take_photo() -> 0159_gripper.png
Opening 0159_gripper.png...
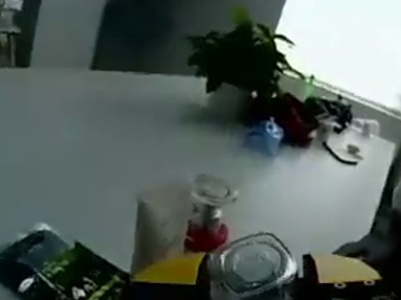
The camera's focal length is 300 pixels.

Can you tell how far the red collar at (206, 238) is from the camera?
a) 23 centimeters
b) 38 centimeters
a
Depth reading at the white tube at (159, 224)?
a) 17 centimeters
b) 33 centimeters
a
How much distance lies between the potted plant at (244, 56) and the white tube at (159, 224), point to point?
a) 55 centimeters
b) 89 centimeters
b
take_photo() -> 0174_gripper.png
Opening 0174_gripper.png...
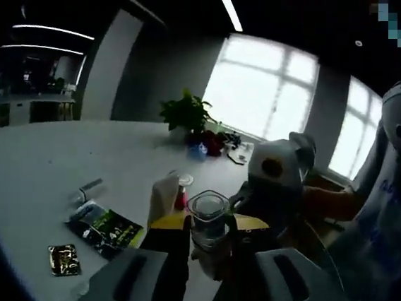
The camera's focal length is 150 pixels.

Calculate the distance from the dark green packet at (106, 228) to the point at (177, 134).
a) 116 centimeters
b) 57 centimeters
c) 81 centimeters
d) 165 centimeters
c
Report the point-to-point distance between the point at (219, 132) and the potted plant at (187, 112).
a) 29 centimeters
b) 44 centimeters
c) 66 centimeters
c
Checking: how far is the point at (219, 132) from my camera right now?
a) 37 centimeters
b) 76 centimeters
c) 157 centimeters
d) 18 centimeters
c
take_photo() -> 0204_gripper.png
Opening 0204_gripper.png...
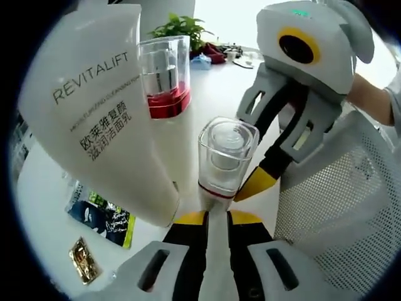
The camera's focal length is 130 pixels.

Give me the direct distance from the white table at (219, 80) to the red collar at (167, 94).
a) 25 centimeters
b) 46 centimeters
b
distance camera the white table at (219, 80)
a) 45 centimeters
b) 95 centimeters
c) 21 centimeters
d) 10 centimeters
a
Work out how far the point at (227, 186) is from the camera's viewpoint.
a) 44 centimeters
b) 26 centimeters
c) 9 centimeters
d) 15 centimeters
c
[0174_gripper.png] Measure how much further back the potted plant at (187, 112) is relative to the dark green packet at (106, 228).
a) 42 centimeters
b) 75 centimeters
b
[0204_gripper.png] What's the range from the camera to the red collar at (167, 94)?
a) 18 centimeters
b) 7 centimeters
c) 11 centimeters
b
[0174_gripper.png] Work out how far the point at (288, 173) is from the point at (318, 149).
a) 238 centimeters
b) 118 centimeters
a
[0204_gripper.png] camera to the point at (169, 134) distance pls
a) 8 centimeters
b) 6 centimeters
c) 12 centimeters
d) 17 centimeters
a
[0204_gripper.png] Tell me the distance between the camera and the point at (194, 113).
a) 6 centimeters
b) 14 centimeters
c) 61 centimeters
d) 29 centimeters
d
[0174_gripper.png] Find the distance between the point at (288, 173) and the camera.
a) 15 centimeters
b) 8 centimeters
a
